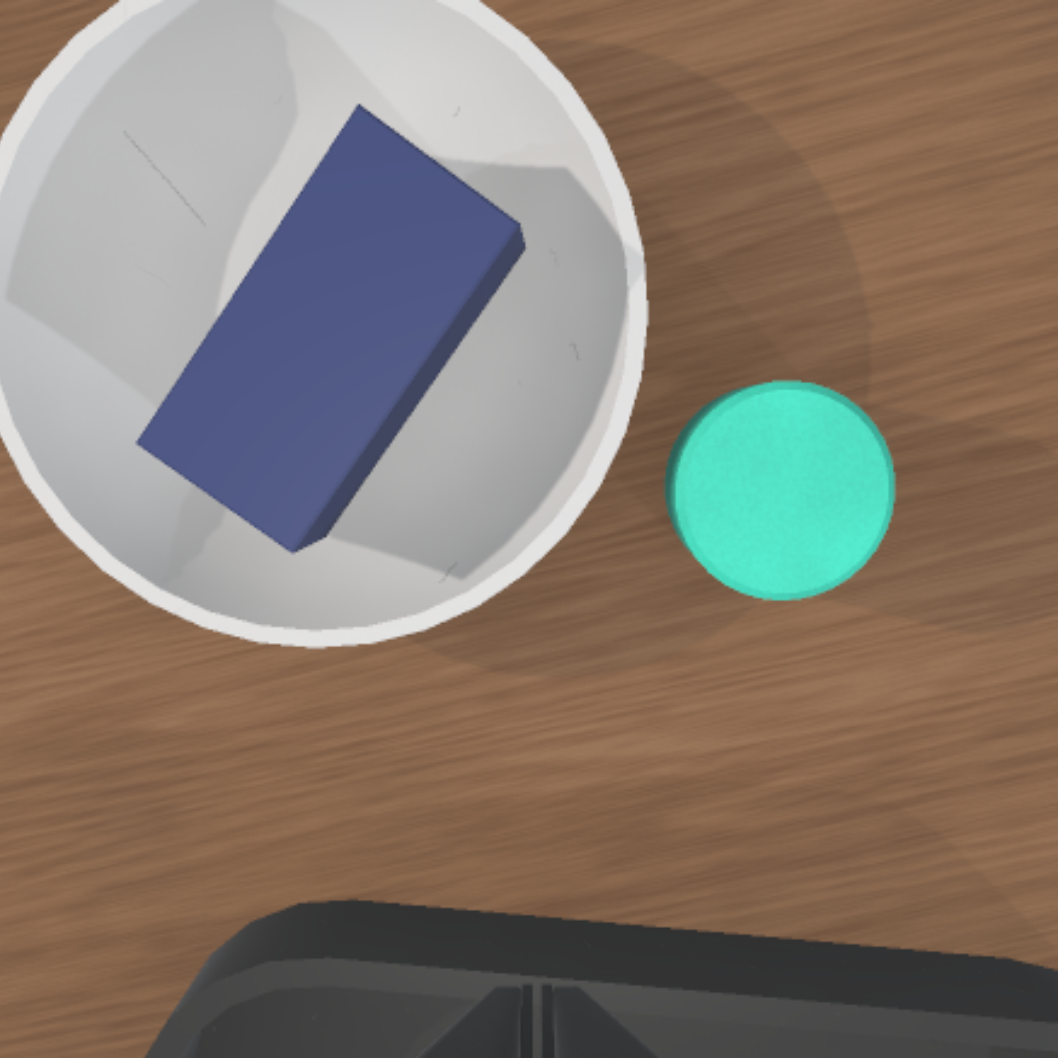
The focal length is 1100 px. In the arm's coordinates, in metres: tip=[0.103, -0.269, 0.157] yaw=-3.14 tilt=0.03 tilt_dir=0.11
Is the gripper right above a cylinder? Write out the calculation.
Cylinder: at (780, 490)
Spot straight below the gripper: (547, 830)
Offset right in the image ≈ 0.039 m
Offset up in the image ≈ 0.069 m
Image right, in the arm's axes = (cos(yaw), sin(yaw)) = (cos(-3.14), sin(-3.14)) = (-1.000, -0.002)
Image up, in the arm's axes = (-sin(yaw), cos(yaw)) = (0.002, -1.000)
Move = offset right * image right + offset up * image up = 0.039 * (-1.000, -0.002) + 0.069 * (0.002, -1.000) = (-0.039, -0.069) m
Goal = tip + move = (0.103, -0.269) + (-0.039, -0.069) = (0.064, -0.338) m
Distance to move = sqrt((-0.039)^2 + (-0.069)^2) = 0.079 m
Lined up (within 0.02 m)? 0.079 >= 0.02, so no
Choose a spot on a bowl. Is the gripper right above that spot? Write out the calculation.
Bowl: at (177, 221)
Spot straight below the gripper: (547, 830)
Offset right in the image ≈ -0.065 m
Offset up in the image ≈ 0.115 m
Image right, in the arm's axes = (cos(yaw), sin(yaw)) = (cos(-3.14), sin(-3.14)) = (-1.000, -0.002)
Image up, in the arm's axes = (-sin(yaw), cos(yaw)) = (0.002, -1.000)
Move = offset right * image right + offset up * image up = -0.065 * (-1.000, -0.002) + 0.115 * (0.002, -1.000) = (0.065, -0.115) m
Goal = tip + move = (0.103, -0.269) + (0.065, -0.115) = (0.168, -0.384) m
Distance to move = sqrt(0.065^2 + (-0.115)^2) = 0.132 m
Lined up (within 0.02 m)? 0.132 >= 0.02, so no
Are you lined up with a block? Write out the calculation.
Block: at (335, 335)
Spot straight below the gripper: (547, 830)
Offset right in the image ≈ -0.032 m
Offset up in the image ≈ 0.093 m
Image right, in the arm's axes = (cos(yaw), sin(yaw)) = (cos(-3.14), sin(-3.14)) = (-1.000, -0.002)
Image up, in the arm's axes = (-sin(yaw), cos(yaw)) = (0.002, -1.000)
Move = offset right * image right + offset up * image up = -0.032 * (-1.000, -0.002) + 0.093 * (0.002, -1.000) = (0.032, -0.093) m
Goal = tip + move = (0.103, -0.269) + (0.032, -0.093) = (0.135, -0.362) m
Distance to move = sqrt(0.032^2 + (-0.093)^2) = 0.098 m
Lined up (within 0.02 m)? 0.098 >= 0.02, so no
